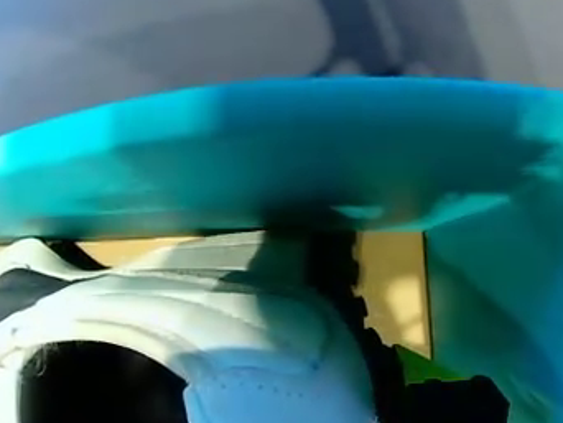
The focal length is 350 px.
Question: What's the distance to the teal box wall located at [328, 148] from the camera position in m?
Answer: 0.058

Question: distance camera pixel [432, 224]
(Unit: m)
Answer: 0.148

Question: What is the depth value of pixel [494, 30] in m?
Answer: 0.187

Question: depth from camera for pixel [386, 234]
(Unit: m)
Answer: 0.173

